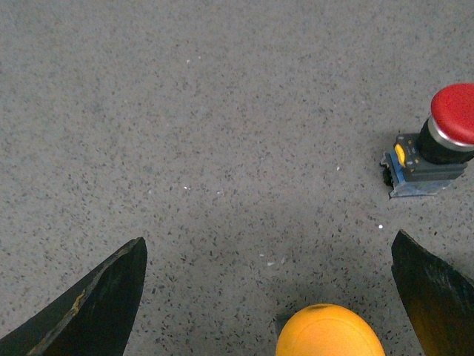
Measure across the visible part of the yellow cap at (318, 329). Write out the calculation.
Physical size ~ 3.2 cm
Edge pixels: (282, 329), (372, 329)
Size in pixels = 372 - 282 = 90 px
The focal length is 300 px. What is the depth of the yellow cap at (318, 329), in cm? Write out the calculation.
Depth = focal length * physical size / size in pixels = 300 * 3.2 / 90 = 10.7 cm
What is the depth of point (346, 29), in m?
0.29
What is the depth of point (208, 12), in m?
0.32
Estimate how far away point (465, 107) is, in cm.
14.6
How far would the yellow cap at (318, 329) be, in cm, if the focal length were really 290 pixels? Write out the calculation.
Depth = focal length * physical size / size in pixels = 290 * 3.2 / 90 = 10.3 cm
